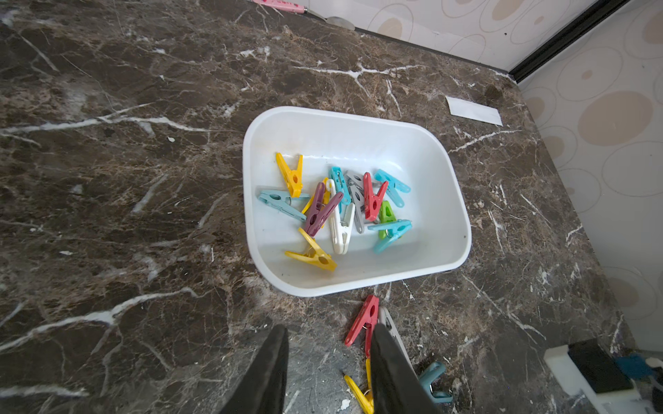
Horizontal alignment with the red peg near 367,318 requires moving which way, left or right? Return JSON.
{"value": "right"}
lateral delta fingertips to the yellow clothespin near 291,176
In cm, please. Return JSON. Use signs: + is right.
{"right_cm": -3.9}
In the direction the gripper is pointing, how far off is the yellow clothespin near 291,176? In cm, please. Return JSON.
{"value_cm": 17.3}
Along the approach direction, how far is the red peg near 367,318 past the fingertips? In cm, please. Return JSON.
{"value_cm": 10.6}
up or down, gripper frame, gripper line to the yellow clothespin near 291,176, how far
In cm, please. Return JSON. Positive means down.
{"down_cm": -0.4}
